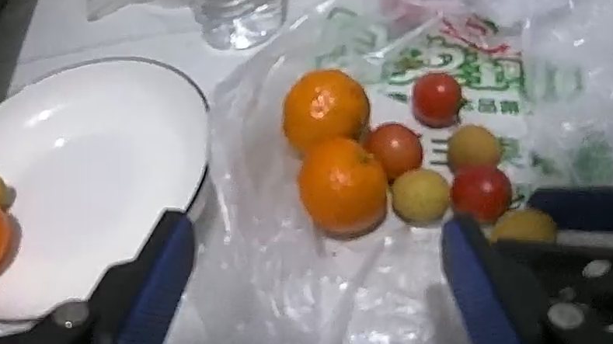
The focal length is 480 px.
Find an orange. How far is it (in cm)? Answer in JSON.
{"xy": [340, 180], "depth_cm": 18.8}
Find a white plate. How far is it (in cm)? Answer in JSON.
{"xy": [99, 148], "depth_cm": 25.6}
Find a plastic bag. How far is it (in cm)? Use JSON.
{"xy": [310, 341], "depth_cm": 16.5}
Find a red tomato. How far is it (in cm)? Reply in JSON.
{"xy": [478, 190], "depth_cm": 19.0}
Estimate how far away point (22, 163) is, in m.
0.249
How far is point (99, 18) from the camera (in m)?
0.400
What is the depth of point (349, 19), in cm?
28.9
